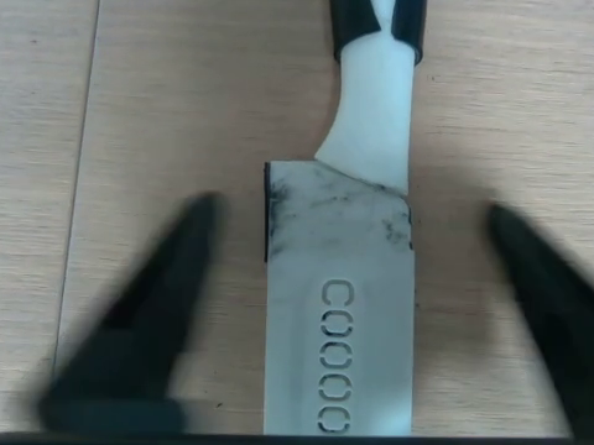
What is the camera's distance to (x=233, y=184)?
0.488 ft

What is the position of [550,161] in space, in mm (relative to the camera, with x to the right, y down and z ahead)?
(96, -23, 146)

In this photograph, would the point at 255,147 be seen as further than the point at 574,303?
Yes

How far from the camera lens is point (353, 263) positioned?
0.396 feet

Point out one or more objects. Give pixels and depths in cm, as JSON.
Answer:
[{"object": "white-bladed kitchen knife", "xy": [339, 322], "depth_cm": 12.0}]

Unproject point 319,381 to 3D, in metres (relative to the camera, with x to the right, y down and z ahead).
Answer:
(0.007, 0.047, 0.119)

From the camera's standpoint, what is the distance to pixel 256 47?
5.90 inches

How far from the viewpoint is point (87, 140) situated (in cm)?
15.4

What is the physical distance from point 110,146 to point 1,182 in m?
0.040

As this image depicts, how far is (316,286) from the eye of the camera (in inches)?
4.74

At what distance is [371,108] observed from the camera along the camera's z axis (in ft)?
0.417

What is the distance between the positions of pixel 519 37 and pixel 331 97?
0.250 feet

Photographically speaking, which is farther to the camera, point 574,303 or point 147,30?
point 147,30

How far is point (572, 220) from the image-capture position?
0.471 ft

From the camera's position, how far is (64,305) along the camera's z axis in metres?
0.146

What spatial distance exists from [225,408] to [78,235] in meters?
0.080

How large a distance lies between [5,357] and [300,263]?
0.353 ft
